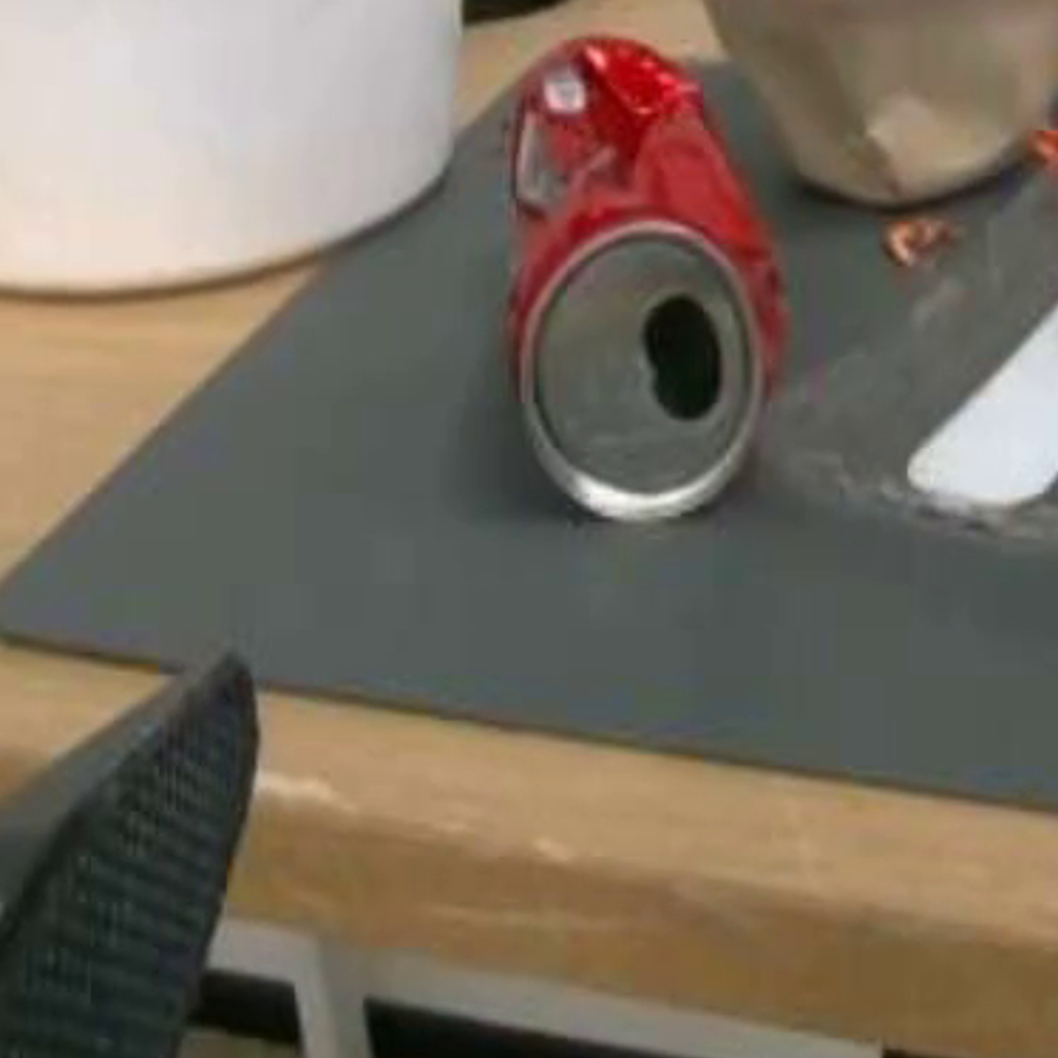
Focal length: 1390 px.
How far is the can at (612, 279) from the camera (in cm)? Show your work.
Real size ≈ 5.9 cm
Opposite edges: (514, 279), (778, 279)
Apparent size = 778 - 514 = 264 px
Depth = focal length · real size / apparent size = 1390 · 5.9 / 264 = 31.1 cm
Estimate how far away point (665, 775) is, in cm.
25.0
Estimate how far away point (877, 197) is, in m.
0.461
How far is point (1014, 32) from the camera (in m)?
0.436
